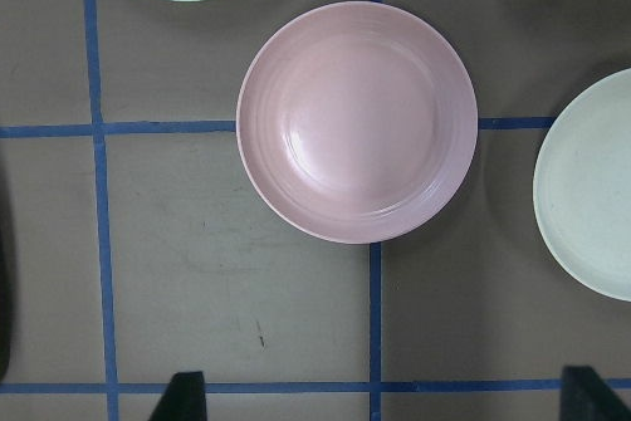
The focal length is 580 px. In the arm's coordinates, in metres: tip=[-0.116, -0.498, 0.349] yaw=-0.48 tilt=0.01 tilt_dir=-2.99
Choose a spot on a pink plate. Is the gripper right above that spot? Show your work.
Pink plate: at (357, 120)
Spot straight below the gripper: (351, 192)
Gap right in the image ≈ 0.006 m
Gap up in the image ≈ 0.064 m
Image right, in the arm's axes = (cos(yaw), sin(yaw)) = (cos(-0.48), sin(-0.48)) = (0.887, -0.462)
Image up, in the arm's axes = (-sin(yaw), cos(yaw)) = (0.462, 0.887)
Move = gap right × image right + gap up × image up = 0.006 × (0.887, -0.462) + 0.064 × (0.462, 0.887) = (0.035, 0.054) m
New position = tip + move = (-0.116, -0.498) + (0.035, 0.054) = (-0.081, -0.444) m
Length of the move = √(0.035² + 0.054²) = 0.064 m
Lined up (within 0.02 m)? 0.064 ≥ 0.02, so no
